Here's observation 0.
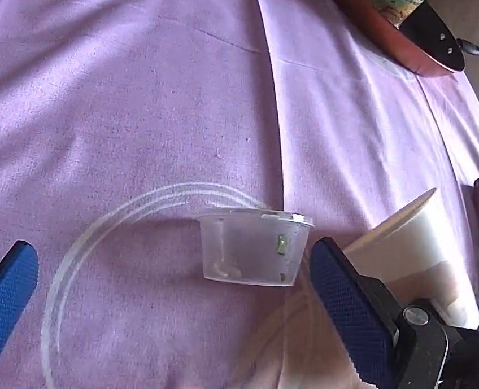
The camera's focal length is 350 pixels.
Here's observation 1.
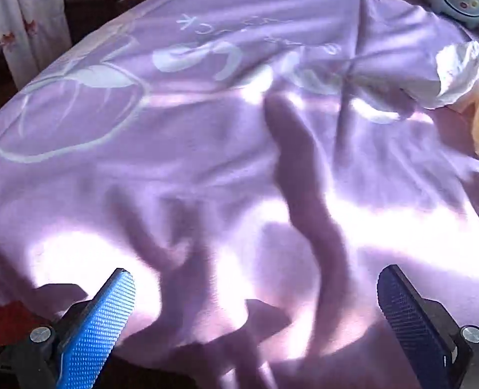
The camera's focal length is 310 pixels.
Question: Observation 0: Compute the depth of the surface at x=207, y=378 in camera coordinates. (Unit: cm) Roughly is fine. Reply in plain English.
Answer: Its depth is about 15 centimetres.

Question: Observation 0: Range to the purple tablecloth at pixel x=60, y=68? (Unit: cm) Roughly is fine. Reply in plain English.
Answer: The purple tablecloth at pixel x=60, y=68 sits about 17 centimetres away.

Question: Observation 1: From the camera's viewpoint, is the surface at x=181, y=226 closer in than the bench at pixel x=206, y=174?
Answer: yes

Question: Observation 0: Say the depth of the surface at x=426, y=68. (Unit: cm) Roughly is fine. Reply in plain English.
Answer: I'd say 36 centimetres.

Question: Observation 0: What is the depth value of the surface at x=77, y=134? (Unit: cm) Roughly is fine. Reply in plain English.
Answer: Its depth is about 17 centimetres.

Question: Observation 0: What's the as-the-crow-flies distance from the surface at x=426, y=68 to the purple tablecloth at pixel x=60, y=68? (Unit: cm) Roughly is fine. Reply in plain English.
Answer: Close to 39 centimetres.

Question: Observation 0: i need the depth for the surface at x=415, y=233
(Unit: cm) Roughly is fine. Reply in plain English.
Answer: Looks like 15 centimetres.

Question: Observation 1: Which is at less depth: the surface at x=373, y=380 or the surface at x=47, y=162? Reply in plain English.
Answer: The surface at x=373, y=380, I think.

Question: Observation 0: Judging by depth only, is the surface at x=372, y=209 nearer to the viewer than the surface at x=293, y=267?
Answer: no

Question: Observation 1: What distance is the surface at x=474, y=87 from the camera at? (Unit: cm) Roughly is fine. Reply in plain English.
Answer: The depth is 22 centimetres.

